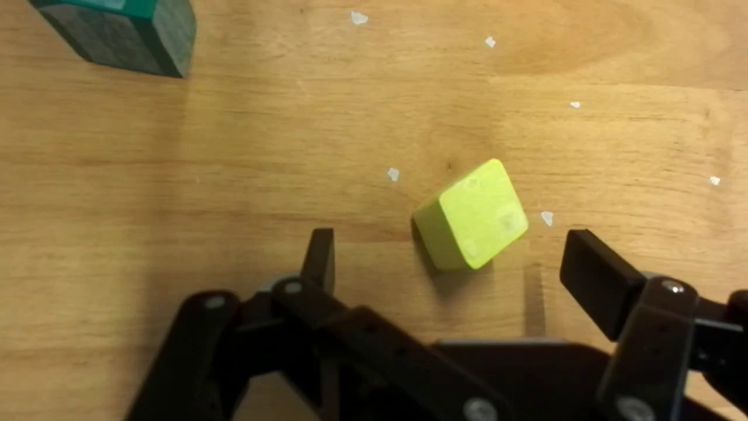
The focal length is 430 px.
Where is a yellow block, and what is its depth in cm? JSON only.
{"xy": [482, 213], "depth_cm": 14.6}
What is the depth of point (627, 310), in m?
0.125
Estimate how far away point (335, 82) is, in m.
0.176
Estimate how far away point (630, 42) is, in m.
0.205
